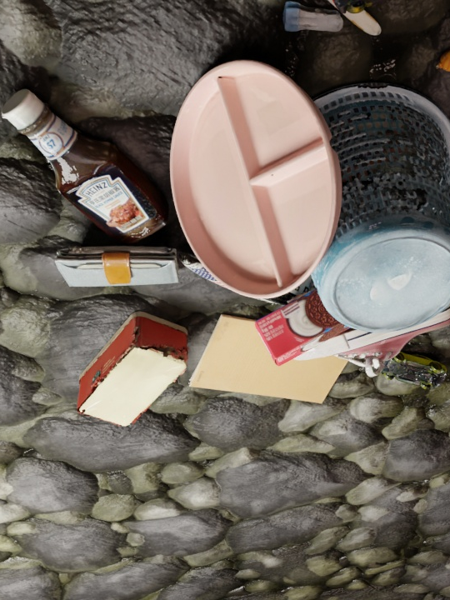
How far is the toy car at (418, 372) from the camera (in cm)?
114.9
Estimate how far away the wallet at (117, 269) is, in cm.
88.4
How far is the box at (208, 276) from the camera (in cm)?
93.7
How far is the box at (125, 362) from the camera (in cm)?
102.3
